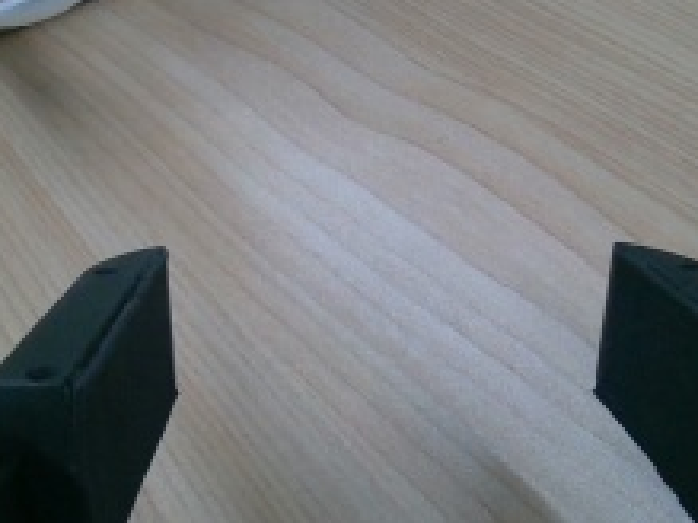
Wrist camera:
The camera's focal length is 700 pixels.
Camera distance of pixel [20, 476]?
approx. 6.3 cm

Depth estimate for pixel [460, 371], please.
approx. 13.5 cm

Which one's further back, pixel [170, 384] or pixel [291, 464]?
pixel [291, 464]

Can you tell how far pixel [320, 336] is from the camera?
approx. 13.9 cm

How distant is pixel [170, 384] from pixel [199, 288]?
approx. 5.5 cm

At what distance from the camera does pixel [199, 288] appear?
approx. 14.6 cm

How far from the camera would you say pixel [211, 272] is?
approx. 14.8 cm

